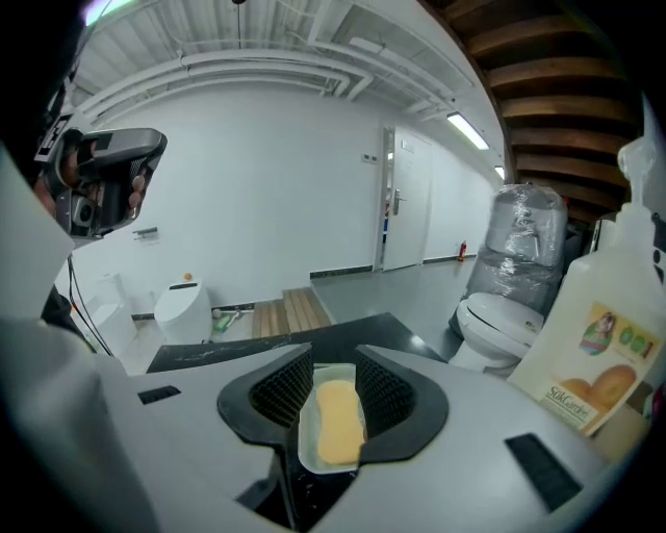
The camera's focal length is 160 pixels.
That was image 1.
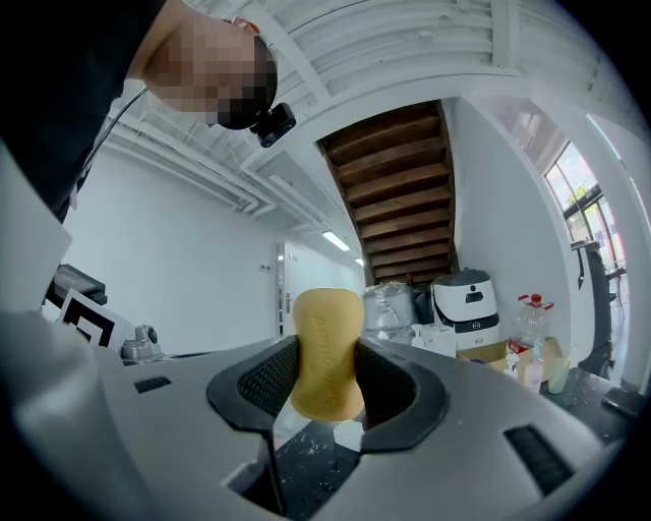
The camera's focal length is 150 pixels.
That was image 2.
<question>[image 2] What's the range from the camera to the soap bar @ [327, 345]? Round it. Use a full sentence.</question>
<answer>Seen from the camera, the soap bar @ [327, 345] lies at a depth of 0.1 m.</answer>
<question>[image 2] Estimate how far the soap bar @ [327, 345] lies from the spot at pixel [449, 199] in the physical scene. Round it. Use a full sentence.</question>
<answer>The spot at pixel [449, 199] and the soap bar @ [327, 345] are 2.1 m apart.</answer>
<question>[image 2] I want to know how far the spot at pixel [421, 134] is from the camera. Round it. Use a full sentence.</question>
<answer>The spot at pixel [421, 134] lies at roughly 1.1 m from the camera.</answer>
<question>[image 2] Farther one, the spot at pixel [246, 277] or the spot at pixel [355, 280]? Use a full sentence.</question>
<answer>Seen from the camera, of the spot at pixel [246, 277] and the spot at pixel [355, 280] the further one is the spot at pixel [355, 280].</answer>
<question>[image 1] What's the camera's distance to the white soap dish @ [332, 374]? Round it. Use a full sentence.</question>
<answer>The distance from the camera to the white soap dish @ [332, 374] is 0.2 m.</answer>
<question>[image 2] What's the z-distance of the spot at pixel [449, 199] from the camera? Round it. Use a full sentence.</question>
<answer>The spot at pixel [449, 199] is at a depth of 1.4 m.</answer>
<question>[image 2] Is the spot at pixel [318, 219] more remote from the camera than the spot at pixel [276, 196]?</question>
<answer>Yes</answer>
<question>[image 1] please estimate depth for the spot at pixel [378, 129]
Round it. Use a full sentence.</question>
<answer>The camera sees the spot at pixel [378, 129] at a depth of 1.6 m.</answer>
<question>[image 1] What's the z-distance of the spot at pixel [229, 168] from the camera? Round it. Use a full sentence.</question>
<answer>The camera sees the spot at pixel [229, 168] at a depth of 1.2 m.</answer>
